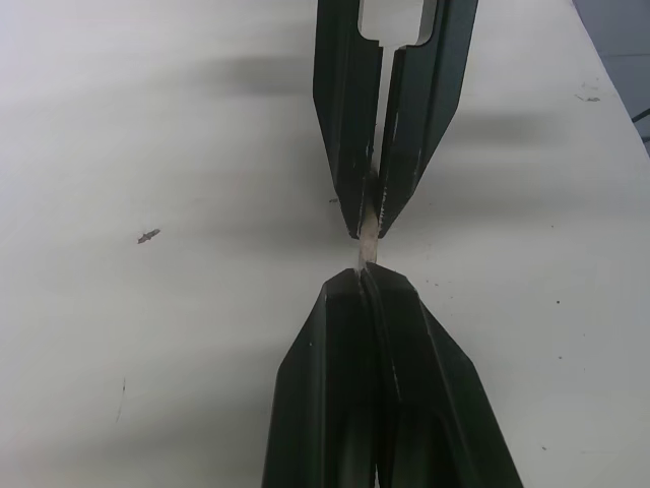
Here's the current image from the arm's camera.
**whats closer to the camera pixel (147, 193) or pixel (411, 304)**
pixel (411, 304)

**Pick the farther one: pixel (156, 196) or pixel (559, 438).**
pixel (156, 196)

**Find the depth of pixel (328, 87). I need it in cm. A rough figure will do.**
9

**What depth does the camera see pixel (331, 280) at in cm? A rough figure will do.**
9

